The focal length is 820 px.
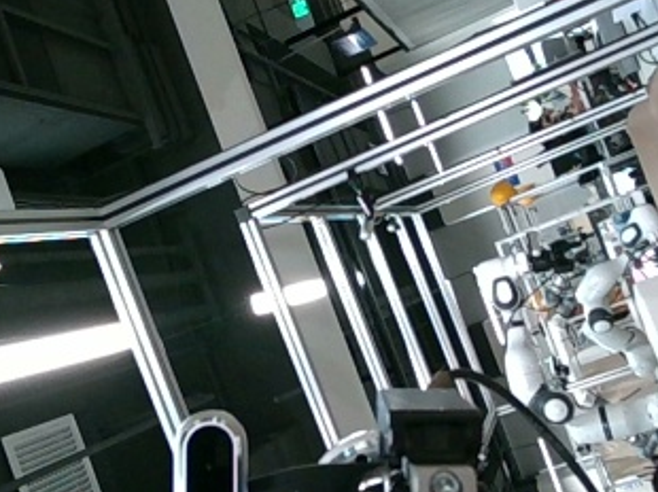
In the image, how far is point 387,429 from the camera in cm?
24.3

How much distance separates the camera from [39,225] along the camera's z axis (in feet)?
4.435

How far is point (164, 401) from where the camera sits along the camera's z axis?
4.914 ft

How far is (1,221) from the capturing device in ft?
4.127

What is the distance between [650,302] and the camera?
2697 millimetres

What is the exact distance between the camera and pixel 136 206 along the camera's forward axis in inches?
57.79

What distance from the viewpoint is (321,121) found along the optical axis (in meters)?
1.373
